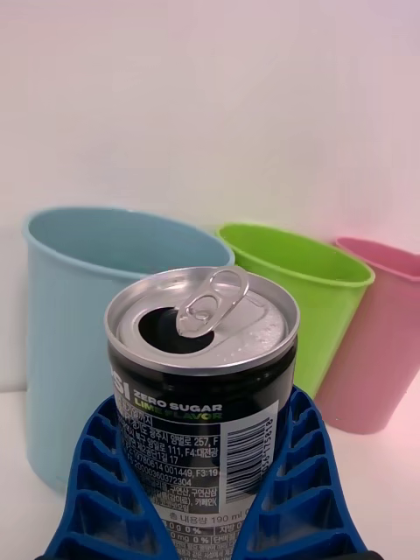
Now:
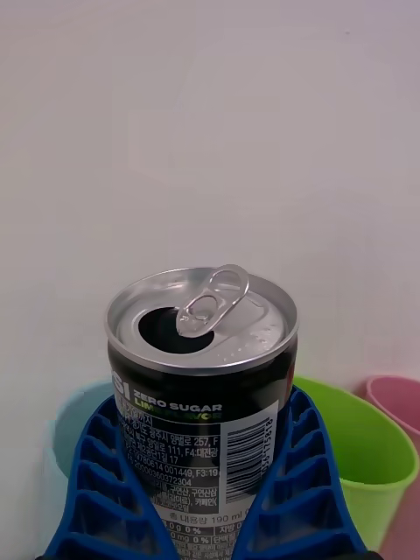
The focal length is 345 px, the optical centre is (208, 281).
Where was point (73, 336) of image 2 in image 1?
[43, 156]
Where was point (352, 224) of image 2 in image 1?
[327, 63]
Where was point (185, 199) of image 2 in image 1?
[154, 6]
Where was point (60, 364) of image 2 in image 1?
[32, 187]
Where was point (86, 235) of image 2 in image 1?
[48, 37]
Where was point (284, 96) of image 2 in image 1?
out of view
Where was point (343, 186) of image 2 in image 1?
[321, 15]
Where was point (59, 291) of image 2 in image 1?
[25, 102]
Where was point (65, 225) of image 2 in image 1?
[23, 19]
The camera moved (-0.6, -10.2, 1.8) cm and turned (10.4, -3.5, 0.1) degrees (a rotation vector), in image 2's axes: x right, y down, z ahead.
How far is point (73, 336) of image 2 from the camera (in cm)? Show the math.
In image 1: (43, 156)
Lens distortion: small
Without the rotation = (43, 156) rotated by (-10.4, 3.5, -0.1) degrees = (75, 226)
Disparity in y = 226 - 336 = -110 px
Pixels from centre = 226 - 281 = -55 px
Depth = (focal length * move down - pixels from centre * move ahead) / disparity = (345 * (-10.2) - (-55) * 1.8) / (-110) = (-3519 - (-99)) / (-110) = -3420 / (-110) = 31.1 cm
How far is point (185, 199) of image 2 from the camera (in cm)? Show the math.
In image 1: (154, 6)
Lens distortion: too large to triangulate
Estimated depth ~ 30.5 cm
